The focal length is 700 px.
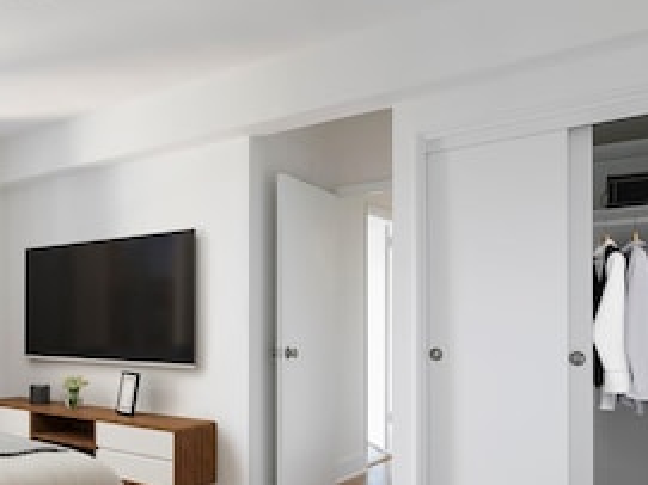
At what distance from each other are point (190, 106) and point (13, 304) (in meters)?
2.26

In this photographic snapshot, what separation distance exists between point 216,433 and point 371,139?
7.34 feet

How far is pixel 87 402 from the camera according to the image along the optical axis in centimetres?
469

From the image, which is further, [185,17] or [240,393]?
[240,393]

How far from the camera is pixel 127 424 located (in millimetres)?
4019

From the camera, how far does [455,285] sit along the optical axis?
141 inches

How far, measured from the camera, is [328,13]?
3416mm

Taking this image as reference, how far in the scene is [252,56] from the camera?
3.84 m

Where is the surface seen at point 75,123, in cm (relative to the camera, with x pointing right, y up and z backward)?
(-172, 83, -468)

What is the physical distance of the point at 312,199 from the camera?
4.61 m

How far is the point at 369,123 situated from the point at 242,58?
1.26 meters

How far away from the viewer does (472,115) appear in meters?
3.55

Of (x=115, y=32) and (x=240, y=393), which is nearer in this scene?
(x=115, y=32)

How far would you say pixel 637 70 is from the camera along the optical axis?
3.23 metres

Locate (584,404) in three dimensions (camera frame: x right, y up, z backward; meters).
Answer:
(1.09, -0.72, -3.31)

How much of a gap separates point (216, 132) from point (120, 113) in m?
0.79

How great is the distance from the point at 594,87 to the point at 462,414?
154 centimetres

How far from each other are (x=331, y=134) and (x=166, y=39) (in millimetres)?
1687

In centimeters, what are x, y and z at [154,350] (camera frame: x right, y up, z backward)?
(-109, -68, -431)

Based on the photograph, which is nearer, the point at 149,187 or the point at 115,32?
the point at 115,32

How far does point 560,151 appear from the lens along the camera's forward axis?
3424 mm
